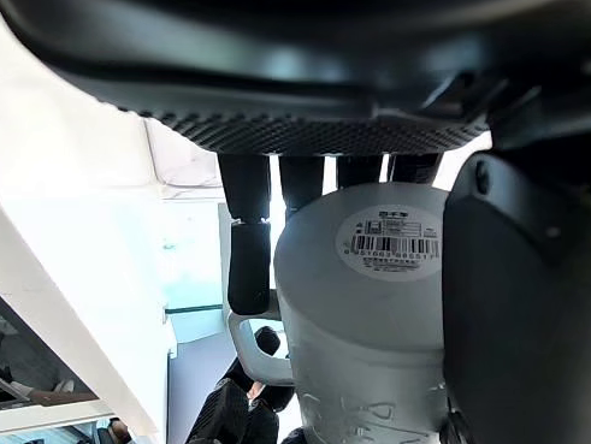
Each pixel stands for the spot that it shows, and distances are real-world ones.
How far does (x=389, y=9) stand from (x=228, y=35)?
0.019 m

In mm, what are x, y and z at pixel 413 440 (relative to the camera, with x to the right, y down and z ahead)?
(32, 60, 91)

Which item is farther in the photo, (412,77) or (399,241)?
(399,241)

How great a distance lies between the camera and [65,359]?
38.7cm

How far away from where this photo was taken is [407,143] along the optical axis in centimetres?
7.7

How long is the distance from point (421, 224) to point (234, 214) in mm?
71

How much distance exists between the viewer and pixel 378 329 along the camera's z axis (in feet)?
0.239

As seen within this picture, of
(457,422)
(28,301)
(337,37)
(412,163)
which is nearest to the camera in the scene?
(337,37)

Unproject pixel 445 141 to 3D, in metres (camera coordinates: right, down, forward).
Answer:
(0.031, -0.017, 0.074)

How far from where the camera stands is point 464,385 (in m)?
0.060

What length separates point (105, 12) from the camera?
0.153 ft

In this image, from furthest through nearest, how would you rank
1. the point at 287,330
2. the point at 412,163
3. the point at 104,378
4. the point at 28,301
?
1. the point at 104,378
2. the point at 28,301
3. the point at 412,163
4. the point at 287,330

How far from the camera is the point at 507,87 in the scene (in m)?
0.047

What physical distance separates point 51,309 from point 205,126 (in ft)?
1.090

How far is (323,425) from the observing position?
0.100m

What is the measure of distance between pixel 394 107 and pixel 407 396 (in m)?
0.063

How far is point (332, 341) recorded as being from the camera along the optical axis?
0.076 metres

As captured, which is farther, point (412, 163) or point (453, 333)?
point (412, 163)

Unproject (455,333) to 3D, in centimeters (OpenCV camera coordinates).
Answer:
(2.9, 2.0, 6.1)

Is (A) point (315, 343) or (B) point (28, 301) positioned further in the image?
(B) point (28, 301)

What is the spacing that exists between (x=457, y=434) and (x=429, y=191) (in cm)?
6.6

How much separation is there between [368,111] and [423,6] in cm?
1.5

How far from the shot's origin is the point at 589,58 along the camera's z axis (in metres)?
0.042
